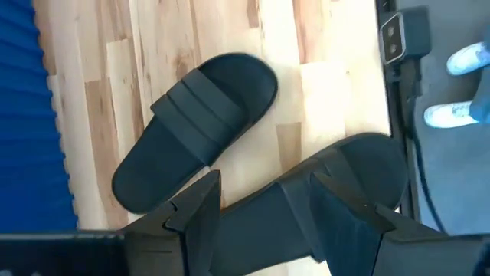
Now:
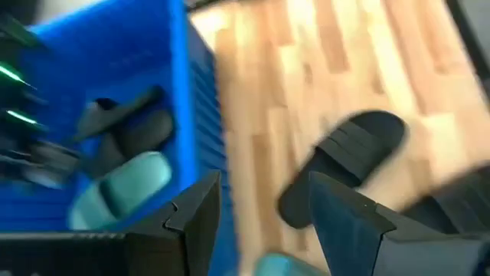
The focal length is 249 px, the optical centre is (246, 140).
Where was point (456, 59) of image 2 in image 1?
out of view
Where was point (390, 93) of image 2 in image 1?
[265, 28]
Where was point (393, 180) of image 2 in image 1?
[258, 150]
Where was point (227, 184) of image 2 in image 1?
[48, 155]
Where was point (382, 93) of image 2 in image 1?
[256, 26]
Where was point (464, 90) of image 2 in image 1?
[356, 27]
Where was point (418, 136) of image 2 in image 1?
[293, 92]
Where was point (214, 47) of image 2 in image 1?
out of view
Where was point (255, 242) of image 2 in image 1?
[95, 226]
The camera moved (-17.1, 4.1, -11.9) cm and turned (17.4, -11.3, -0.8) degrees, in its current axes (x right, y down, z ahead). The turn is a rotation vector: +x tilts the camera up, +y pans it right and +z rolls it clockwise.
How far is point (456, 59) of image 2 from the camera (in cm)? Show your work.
In image 1: out of view, so can't triangulate
Depth by eye ≈ 42.5 cm
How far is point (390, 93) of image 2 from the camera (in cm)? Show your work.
In image 1: (265, 28)
Lens distortion: small
With the camera's turn undone = (265, 28) rotated by (-17.4, 11.3, 0.8) degrees = (313, 109)
Disparity in x = 313 - 390 = -77 px
Pixels from centre = 313 - 246 = 67 px
Depth = (focal length * move right - pixels from centre * move ahead) / disparity = (249 * (-17.1) - 67 * (-11.9)) / (-77) = (-4257.9 - (-797.3)) / (-77) = -3460.6 / (-77) = 44.9 cm
